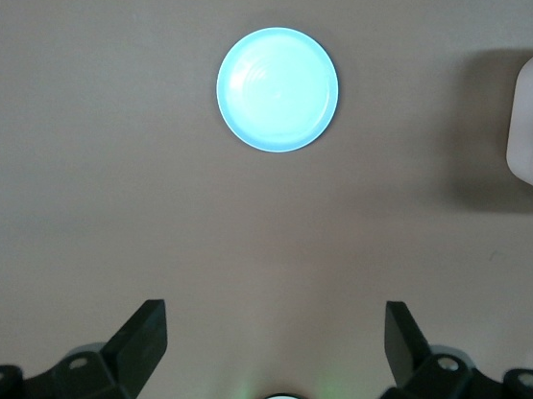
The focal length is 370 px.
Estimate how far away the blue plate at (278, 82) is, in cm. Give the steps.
Physical size ≈ 18.5 cm
Opposite edges: (277, 28), (277, 152)
Size in pixels = 152 − 28 = 124 px
Distance = focal length × physical size ÷ size in pixels = 370 × 18.5 ÷ 124 = 55.2 cm
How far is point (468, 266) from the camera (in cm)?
63.6
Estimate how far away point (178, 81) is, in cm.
58.5
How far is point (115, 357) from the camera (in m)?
0.114
